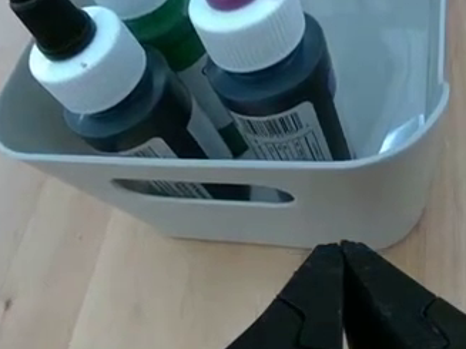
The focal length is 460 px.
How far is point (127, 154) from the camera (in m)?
0.135
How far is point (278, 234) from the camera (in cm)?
16.6
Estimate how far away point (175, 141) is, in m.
0.142
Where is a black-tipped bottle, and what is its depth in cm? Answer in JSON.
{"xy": [136, 116], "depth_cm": 12.9}
